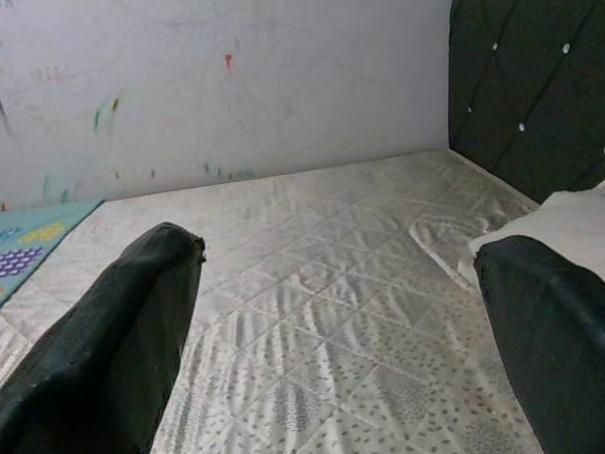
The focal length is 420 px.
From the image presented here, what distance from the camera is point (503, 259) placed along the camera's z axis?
91 mm

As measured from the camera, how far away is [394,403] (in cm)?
56.1

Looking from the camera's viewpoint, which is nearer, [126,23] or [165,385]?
[165,385]

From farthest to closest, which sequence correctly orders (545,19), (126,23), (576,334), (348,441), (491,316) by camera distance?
(126,23) → (545,19) → (348,441) → (491,316) → (576,334)

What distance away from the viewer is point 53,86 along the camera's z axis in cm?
129.3

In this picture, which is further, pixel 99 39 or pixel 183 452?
pixel 99 39

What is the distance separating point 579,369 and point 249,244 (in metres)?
0.96

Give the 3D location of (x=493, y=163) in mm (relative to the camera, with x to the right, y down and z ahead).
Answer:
(528, -174, 1154)

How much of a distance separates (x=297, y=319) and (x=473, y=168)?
2.581 ft

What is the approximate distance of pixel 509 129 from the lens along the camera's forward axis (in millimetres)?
1060

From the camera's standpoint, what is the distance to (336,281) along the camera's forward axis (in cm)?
82.8

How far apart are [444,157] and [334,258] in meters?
0.65

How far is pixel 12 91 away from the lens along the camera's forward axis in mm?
1289

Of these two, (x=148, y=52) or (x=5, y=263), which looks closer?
(x=5, y=263)

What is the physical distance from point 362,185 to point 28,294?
2.913 ft

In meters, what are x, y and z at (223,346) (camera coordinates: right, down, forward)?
(-0.130, 0.200, 0.704)

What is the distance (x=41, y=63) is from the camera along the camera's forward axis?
4.152 ft

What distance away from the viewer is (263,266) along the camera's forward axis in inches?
35.98

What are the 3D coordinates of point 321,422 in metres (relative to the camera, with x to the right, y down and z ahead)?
(0.025, 0.255, 0.549)

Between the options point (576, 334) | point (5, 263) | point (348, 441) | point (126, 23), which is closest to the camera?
point (576, 334)

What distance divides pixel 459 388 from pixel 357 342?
16.5cm

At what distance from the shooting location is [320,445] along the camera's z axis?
0.52 metres

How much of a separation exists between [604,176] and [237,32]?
3.380 ft
